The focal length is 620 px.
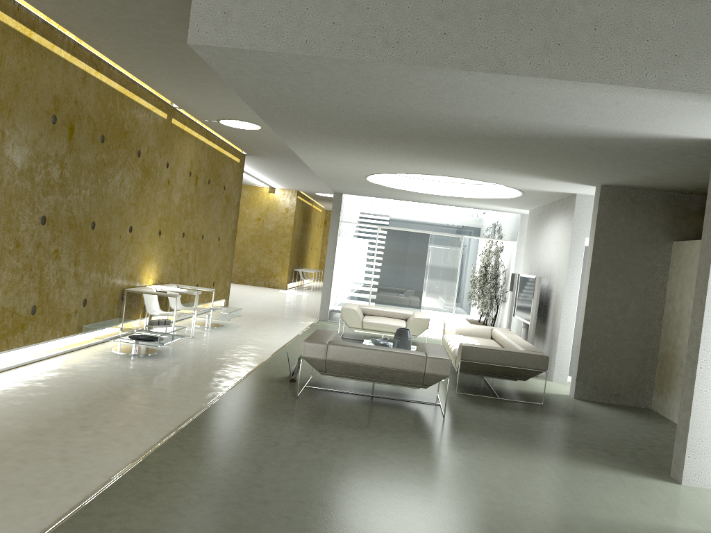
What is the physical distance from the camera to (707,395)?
188 inches

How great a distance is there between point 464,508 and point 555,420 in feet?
9.82

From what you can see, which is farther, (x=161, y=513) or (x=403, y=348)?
(x=403, y=348)

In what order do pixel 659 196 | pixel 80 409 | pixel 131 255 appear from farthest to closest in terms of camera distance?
pixel 131 255 → pixel 659 196 → pixel 80 409

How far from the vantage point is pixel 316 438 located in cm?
488

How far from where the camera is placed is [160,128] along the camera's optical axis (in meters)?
8.67

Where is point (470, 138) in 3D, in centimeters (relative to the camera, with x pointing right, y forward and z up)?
(109, 583, 121)

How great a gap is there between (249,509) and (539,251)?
8.25 metres

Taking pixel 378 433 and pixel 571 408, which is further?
pixel 571 408

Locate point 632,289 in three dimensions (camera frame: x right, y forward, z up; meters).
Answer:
(3.45, 7.67, -0.28)

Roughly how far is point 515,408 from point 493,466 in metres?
2.21

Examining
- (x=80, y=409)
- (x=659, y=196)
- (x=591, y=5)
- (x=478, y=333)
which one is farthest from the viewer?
(x=478, y=333)

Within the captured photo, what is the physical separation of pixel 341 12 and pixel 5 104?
329cm

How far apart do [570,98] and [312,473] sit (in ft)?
10.0

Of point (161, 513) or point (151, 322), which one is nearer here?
point (161, 513)

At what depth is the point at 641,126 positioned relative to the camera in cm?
466

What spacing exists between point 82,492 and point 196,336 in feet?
18.7

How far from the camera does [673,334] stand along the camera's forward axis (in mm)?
7317

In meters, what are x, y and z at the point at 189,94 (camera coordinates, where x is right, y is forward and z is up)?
(-2.16, 8.05, 2.26)

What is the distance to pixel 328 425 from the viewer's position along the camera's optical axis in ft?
17.3

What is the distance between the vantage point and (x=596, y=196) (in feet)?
25.6

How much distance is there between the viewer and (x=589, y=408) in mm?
7259

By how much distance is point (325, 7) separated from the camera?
387 cm
